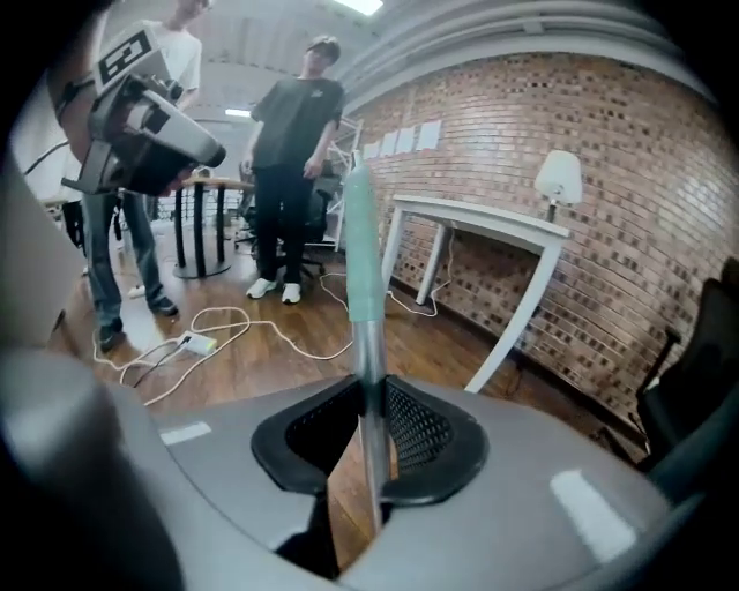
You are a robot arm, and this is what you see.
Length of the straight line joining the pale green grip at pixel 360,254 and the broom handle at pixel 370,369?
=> 6.7 centimeters
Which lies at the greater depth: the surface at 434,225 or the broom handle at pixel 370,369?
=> the surface at 434,225
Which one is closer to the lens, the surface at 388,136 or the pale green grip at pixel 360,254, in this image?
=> the pale green grip at pixel 360,254
